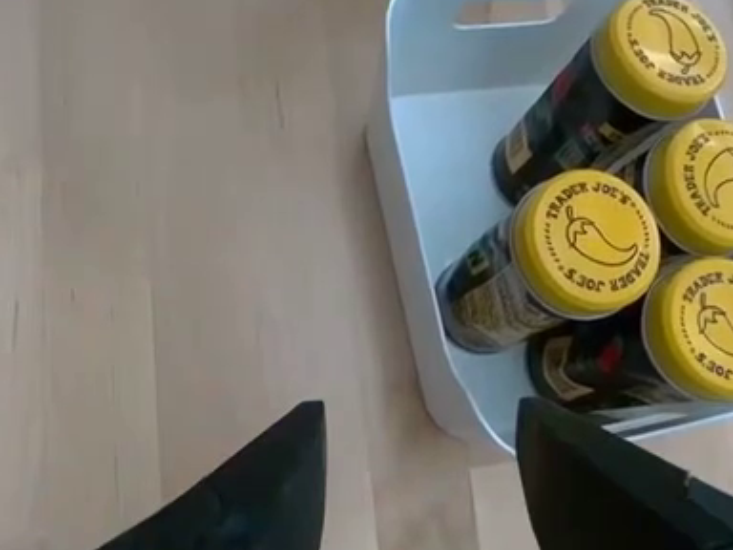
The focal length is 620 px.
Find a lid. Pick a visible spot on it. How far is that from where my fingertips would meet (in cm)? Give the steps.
Where the fingertips would meet: pixel (420, 431), depth ≈ 10.9 cm
Lid: pixel (585, 237), depth ≈ 20.1 cm
Forward = object depth - fingertip depth = 20.1 - 10.9 = 9.2 cm
Right of the fingertips ≈ 6.3 cm
Down from the fingertips ≈ -4.7 cm
Total distance = sqrt(forward^2 + right^2 + down^2) = sqrt(9.2^2 + 6.3^2 + (-4.7)^2) = 12.1 cm
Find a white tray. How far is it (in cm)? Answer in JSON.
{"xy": [466, 77], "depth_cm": 31.9}
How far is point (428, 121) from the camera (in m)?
0.32
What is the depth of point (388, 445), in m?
0.29
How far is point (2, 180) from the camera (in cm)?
28.3
